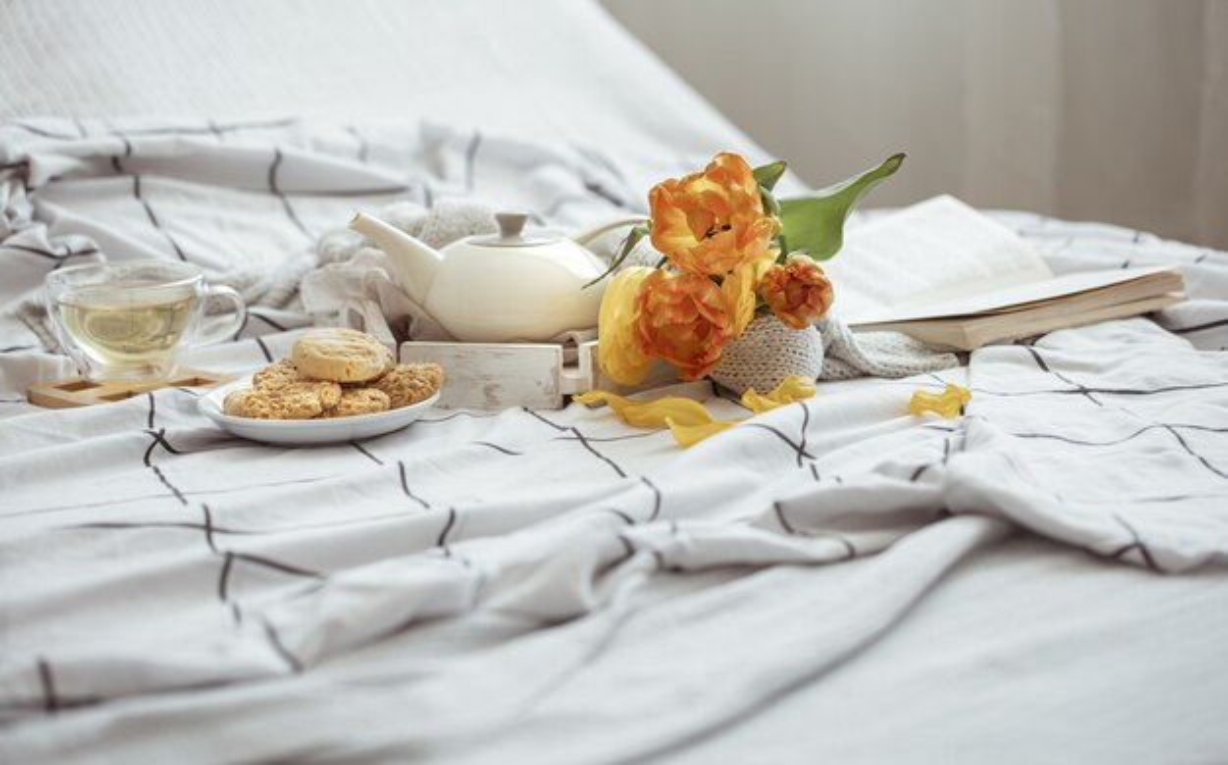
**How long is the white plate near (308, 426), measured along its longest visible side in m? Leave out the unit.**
0.13

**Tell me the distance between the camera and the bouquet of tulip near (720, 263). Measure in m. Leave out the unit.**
1.25

